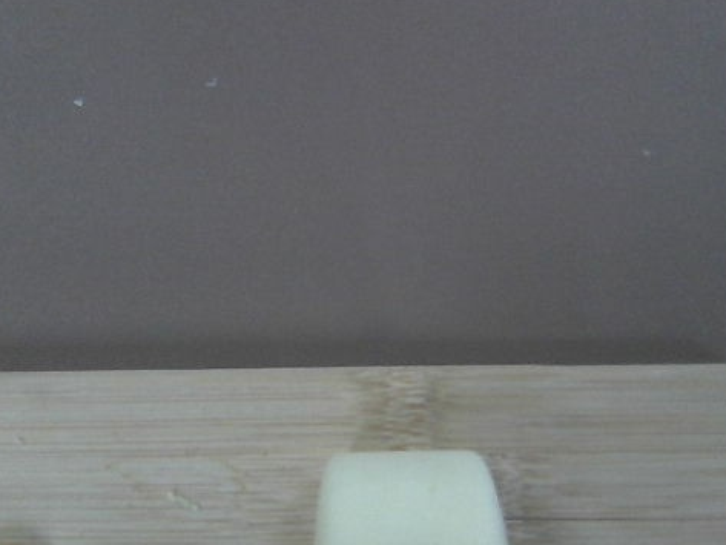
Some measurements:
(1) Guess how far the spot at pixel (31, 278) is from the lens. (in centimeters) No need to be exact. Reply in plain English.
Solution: About 19 centimeters from the camera.
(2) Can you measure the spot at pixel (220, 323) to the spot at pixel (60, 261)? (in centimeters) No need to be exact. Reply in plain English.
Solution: It comes to 5 centimeters.
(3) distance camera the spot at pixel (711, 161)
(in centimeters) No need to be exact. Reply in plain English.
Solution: Its depth is about 19 centimeters.
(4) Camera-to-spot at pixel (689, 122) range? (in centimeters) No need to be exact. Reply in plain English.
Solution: It's 19 centimeters away.
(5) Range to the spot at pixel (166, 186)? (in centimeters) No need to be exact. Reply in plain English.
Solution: Depth: 19 centimeters.
